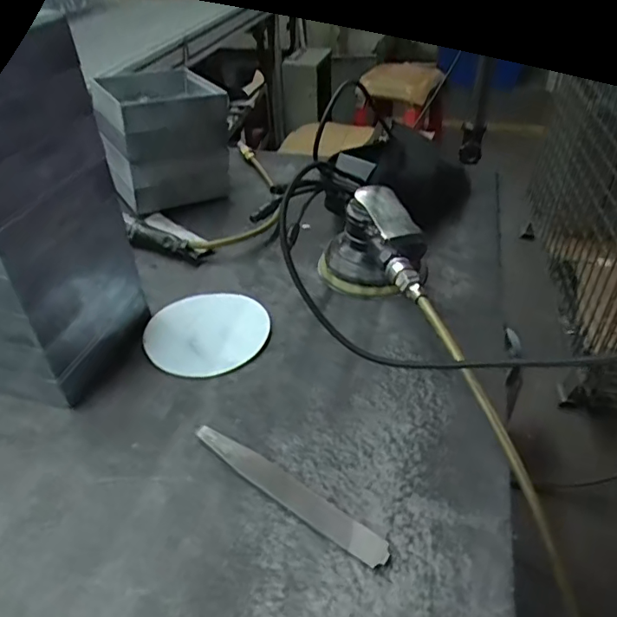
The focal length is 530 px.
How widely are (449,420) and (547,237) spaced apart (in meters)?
1.99

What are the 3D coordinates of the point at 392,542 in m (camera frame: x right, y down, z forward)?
(0.055, 0.152, 0.347)

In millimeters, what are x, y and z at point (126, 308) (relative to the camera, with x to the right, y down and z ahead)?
(-170, 0, 494)

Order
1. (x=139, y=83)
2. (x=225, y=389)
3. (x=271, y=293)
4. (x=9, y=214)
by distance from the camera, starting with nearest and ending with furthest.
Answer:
1. (x=9, y=214)
2. (x=225, y=389)
3. (x=271, y=293)
4. (x=139, y=83)

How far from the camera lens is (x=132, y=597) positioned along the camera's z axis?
322 mm

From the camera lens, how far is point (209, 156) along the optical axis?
693mm

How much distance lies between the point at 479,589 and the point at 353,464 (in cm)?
11.4

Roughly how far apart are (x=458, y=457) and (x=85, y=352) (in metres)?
0.31

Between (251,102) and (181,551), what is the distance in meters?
1.81

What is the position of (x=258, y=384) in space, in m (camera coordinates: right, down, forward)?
(-0.043, 0.066, 0.461)

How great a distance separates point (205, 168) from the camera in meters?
0.70

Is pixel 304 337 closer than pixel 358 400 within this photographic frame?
No

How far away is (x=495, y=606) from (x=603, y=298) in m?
1.31

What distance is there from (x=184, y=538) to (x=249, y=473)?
2.42 inches

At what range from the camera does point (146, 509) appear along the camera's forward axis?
0.37m

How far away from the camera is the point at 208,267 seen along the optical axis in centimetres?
61.8

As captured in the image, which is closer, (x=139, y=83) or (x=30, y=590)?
(x=30, y=590)

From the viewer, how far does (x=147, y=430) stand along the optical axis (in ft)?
1.40

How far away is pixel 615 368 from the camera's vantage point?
1308 millimetres

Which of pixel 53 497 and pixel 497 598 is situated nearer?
pixel 497 598

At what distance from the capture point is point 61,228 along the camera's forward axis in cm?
40.8

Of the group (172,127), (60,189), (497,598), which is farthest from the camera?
(172,127)

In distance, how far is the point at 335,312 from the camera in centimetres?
53.7
